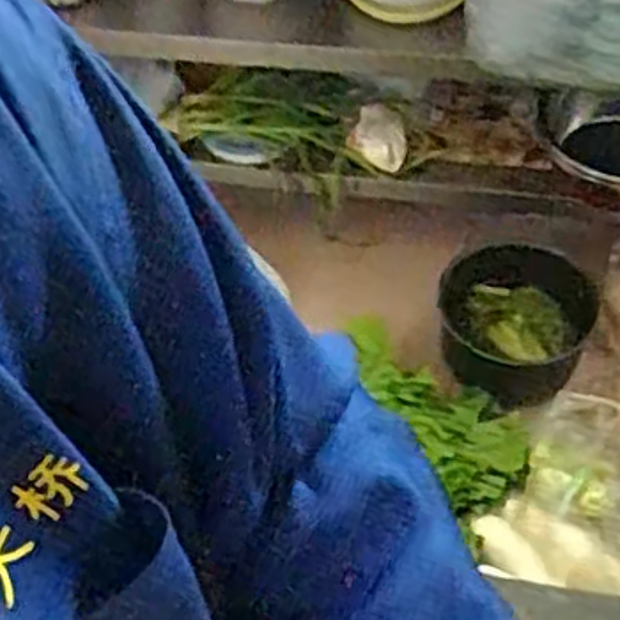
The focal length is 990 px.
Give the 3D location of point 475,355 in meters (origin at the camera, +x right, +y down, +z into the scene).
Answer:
(0.277, 0.075, 1.658)

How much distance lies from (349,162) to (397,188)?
0.315 feet

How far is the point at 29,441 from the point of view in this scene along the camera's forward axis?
0.856 feet

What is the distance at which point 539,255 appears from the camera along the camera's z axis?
1676mm

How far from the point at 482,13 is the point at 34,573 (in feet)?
4.327

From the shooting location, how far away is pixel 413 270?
1.742 meters

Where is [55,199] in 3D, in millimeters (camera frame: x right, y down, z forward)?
(-66, -29, 258)

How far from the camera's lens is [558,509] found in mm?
1426

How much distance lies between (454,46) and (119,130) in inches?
51.66

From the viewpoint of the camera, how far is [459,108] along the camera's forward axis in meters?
1.645

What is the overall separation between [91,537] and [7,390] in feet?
0.182

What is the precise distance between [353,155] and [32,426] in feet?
4.943

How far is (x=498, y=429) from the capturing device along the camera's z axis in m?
1.544

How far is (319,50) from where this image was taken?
154.1 cm

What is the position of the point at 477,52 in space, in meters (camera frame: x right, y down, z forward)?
(0.253, -0.389, 1.497)

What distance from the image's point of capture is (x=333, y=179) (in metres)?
1.748

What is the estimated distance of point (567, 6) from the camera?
133.3 centimetres
